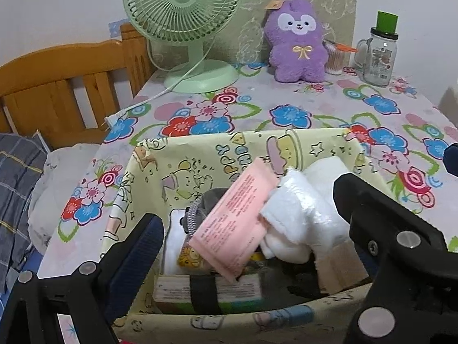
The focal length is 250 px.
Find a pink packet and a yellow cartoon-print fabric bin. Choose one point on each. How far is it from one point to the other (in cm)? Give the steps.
Pink packet: at (233, 224), depth ~ 15.7 cm
Yellow cartoon-print fabric bin: at (222, 147), depth ~ 21.4 cm
Offset in the image plane ~ 5.2 cm
Depth offset = 21.4 - 15.7 = 5.7 cm
Distance = sqrt(offset in the image plane**2 + depth offset**2) = sqrt(5.2**2 + 5.7**2) = 7.7 cm
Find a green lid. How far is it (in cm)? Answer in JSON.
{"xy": [386, 23], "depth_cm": 48.3}
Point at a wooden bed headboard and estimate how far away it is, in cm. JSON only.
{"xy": [51, 94], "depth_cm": 60.0}
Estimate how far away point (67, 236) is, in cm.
21.7
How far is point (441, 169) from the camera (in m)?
0.322
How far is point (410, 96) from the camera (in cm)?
53.8
